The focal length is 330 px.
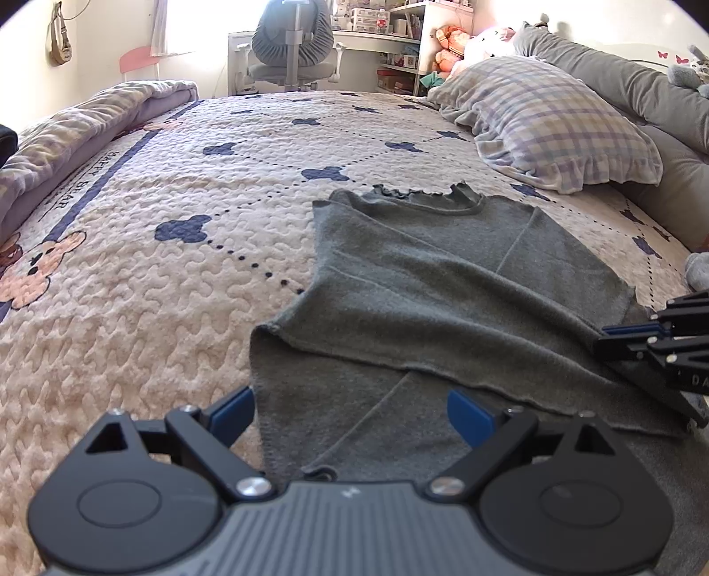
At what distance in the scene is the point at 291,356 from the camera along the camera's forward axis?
0.19 meters

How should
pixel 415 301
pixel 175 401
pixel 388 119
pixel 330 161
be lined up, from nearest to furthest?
pixel 175 401, pixel 415 301, pixel 330 161, pixel 388 119

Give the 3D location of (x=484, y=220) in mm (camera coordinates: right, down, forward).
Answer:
(146, -100, 330)

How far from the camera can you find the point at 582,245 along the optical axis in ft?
0.98

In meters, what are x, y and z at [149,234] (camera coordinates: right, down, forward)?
(-0.196, -0.076, 0.275)

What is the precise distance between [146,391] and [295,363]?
0.09 metres

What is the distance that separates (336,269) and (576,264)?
0.26m

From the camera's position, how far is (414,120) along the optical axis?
2.372 feet

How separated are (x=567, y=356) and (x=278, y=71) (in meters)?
1.71

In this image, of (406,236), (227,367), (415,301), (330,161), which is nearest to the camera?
(227,367)

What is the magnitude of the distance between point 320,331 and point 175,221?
0.21m

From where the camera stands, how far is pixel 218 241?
27.1 cm

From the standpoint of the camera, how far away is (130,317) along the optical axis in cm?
19.8

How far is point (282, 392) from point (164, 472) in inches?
4.64

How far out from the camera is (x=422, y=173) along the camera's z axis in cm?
43.8

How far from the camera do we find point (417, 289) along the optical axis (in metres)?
0.24

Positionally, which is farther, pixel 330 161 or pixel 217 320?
pixel 330 161

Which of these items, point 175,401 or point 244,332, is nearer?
point 175,401

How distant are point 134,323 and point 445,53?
197.3cm

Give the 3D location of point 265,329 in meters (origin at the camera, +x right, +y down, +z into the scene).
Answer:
(-0.051, 0.011, 0.194)

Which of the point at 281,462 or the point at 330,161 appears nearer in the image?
the point at 281,462

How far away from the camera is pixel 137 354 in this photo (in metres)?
0.18

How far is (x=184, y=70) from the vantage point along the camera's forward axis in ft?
5.66
